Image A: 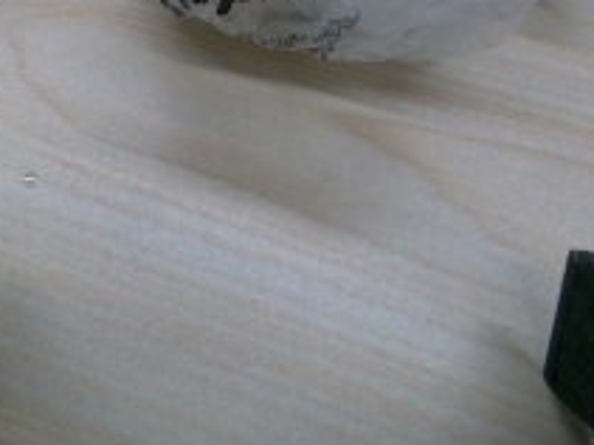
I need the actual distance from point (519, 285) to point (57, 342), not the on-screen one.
7.8 centimeters
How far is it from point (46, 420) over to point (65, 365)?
0.9 centimeters
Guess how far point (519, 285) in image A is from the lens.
11.1 centimeters
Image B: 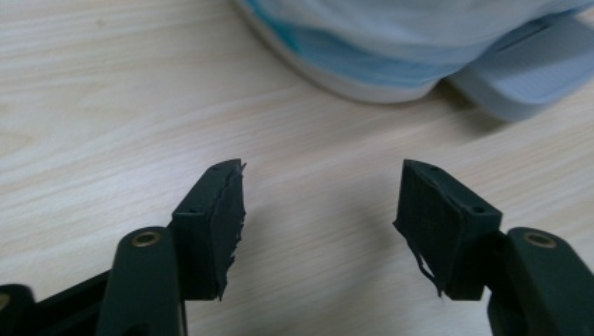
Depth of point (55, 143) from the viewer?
12.7 centimeters
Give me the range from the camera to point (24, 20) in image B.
16.2 centimeters
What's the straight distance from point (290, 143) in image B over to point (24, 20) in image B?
16.0 centimeters
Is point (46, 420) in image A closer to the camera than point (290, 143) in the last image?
yes
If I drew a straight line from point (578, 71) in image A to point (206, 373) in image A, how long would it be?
9.9 centimeters
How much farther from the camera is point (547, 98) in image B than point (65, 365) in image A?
2.7 centimeters
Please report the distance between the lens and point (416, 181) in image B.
8.6 centimeters
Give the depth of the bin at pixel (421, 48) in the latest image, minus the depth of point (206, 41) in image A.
-2.1 centimeters
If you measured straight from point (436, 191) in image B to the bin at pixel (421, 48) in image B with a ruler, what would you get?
5.7 centimeters
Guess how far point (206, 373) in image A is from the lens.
9.5 centimeters
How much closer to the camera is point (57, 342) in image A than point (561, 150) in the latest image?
4.7 centimeters
